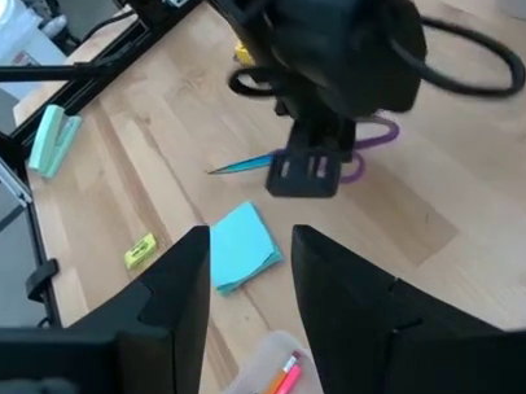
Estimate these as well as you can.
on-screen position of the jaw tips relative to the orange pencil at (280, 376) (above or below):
above
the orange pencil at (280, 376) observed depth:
37 cm
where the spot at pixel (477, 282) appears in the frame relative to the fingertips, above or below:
below
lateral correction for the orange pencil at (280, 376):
right
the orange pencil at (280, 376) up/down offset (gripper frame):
down 24 cm
